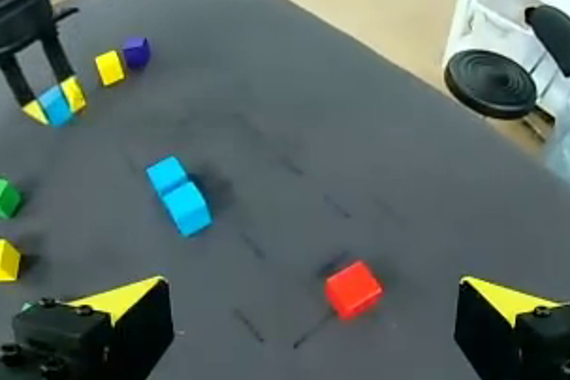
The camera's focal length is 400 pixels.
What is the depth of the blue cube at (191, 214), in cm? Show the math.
Physical size: about 4.1 cm
Edges: (177, 189), (200, 230)
Size in the image = sqrt((200 - 177)^2 + (230 - 189)^2) = 47 px
Distance from the camera = focal length * physical size / size in the image = 400 * 4.1 / 47 = 34.9 cm
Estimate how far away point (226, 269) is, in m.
0.314
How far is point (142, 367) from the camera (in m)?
0.083
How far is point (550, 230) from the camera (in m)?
0.348
